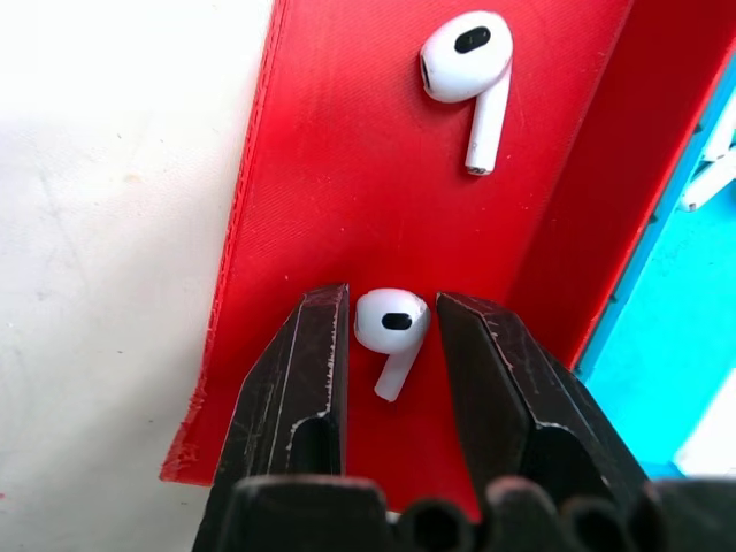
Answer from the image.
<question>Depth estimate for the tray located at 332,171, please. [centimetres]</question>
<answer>9.8cm.</answer>
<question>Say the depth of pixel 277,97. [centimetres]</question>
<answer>9.2cm.</answer>
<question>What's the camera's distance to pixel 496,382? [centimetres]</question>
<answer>6.9cm.</answer>
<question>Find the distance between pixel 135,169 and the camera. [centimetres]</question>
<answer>9.6cm.</answer>
